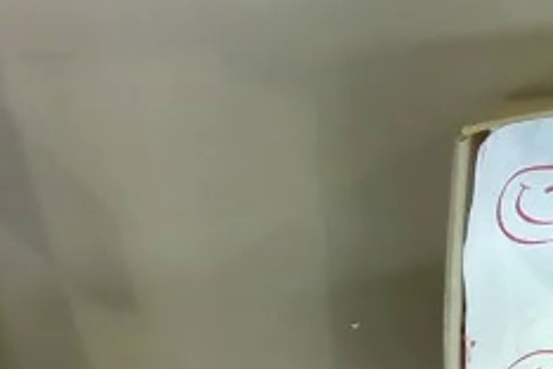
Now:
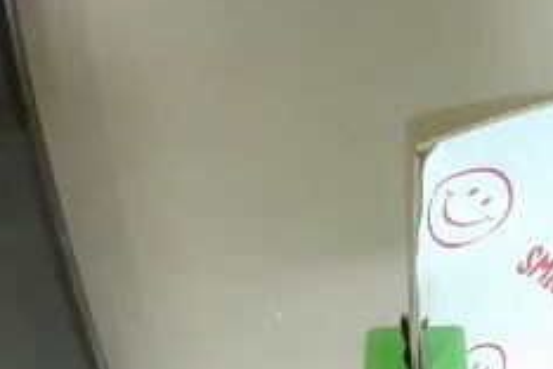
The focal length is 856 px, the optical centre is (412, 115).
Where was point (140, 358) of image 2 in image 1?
out of view
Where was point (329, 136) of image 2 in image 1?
out of view
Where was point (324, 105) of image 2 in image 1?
out of view
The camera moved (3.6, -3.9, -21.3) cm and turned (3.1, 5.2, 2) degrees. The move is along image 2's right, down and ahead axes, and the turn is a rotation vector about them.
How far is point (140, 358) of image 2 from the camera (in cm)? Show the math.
In image 1: out of view, so can't triangulate
Depth by eye ≈ 37.1 cm
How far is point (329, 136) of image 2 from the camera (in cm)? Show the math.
In image 1: out of view, so can't triangulate
Depth by eye ≈ 34.9 cm
